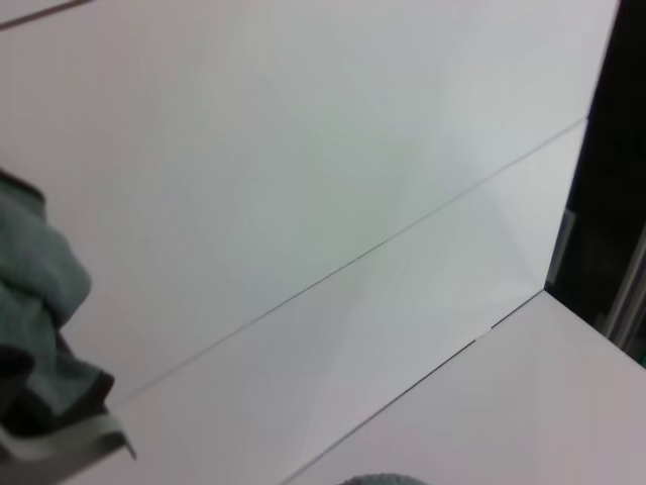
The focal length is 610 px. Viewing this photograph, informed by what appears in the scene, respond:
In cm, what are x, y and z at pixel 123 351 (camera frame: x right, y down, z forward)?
(-17.9, 9.8, 57.6)

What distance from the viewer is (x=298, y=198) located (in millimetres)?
613

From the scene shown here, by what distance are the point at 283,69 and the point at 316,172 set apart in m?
0.123

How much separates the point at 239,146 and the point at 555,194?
25.73 inches

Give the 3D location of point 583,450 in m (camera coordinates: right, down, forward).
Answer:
(0.416, 0.318, 0.966)

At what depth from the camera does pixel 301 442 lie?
35.99 inches

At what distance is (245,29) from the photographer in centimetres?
47.1

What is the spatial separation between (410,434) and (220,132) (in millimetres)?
657

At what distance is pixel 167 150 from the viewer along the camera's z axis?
0.485m

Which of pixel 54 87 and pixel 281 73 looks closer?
pixel 54 87

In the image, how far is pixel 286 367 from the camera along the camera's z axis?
0.778 metres

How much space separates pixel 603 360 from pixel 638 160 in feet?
6.194

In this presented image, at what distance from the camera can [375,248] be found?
2.490ft

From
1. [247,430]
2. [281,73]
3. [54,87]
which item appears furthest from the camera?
[247,430]

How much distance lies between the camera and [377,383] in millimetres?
968

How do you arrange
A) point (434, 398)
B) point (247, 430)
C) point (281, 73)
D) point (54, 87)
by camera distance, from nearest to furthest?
point (54, 87) < point (281, 73) < point (247, 430) < point (434, 398)

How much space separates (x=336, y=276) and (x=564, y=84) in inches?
16.75

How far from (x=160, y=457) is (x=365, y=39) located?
0.512 m

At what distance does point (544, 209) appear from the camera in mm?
1007

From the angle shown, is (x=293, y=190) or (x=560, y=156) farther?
(x=560, y=156)

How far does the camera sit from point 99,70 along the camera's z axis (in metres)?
0.414

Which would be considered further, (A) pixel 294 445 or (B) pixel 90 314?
(A) pixel 294 445

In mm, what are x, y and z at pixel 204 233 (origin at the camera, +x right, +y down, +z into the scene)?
(-102, -11, 557)
